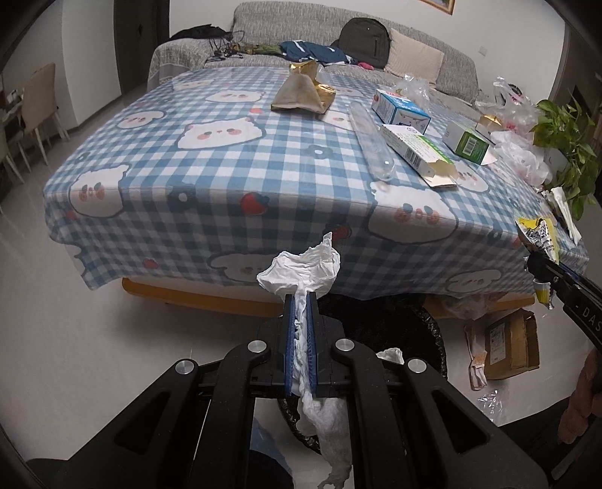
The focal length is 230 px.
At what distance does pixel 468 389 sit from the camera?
48.3cm

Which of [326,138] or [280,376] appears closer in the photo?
[280,376]

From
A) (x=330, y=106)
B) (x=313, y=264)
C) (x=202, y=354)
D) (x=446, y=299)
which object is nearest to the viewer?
(x=313, y=264)

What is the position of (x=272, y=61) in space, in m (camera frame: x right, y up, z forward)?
(-0.130, 0.909, 0.861)

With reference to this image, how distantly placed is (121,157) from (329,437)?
1.053 ft

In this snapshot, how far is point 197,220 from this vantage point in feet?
0.677

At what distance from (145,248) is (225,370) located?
254 millimetres

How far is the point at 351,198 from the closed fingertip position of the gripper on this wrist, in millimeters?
107

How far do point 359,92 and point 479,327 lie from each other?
84.1cm

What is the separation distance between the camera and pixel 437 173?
22.3 centimetres

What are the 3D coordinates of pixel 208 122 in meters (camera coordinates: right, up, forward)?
(-0.120, 0.166, 0.260)

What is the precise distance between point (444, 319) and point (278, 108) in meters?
0.747

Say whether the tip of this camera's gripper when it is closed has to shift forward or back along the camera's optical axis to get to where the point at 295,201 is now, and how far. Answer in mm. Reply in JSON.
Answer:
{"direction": "forward", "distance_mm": 59}

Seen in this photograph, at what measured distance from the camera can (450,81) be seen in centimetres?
114.6

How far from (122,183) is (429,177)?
0.331 m

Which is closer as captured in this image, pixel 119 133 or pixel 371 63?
pixel 119 133

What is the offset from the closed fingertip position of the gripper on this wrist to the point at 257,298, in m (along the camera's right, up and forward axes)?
(-0.079, -0.062, 0.296)

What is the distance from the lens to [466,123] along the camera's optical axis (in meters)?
0.514

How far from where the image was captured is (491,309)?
1.501 ft

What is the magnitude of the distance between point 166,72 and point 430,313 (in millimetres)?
1461

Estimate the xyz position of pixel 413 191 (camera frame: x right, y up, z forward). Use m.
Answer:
(0.118, 0.057, 0.213)

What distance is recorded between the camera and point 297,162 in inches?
8.44

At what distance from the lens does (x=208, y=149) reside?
0.712ft

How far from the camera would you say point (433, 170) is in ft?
0.719

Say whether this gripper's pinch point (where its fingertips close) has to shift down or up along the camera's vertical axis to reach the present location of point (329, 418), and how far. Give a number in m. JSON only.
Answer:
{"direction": "down", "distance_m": 0.024}

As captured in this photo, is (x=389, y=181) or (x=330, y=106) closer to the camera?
(x=389, y=181)

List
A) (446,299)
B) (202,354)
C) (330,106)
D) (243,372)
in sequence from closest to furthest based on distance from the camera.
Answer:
1. (243,372)
2. (330,106)
3. (446,299)
4. (202,354)
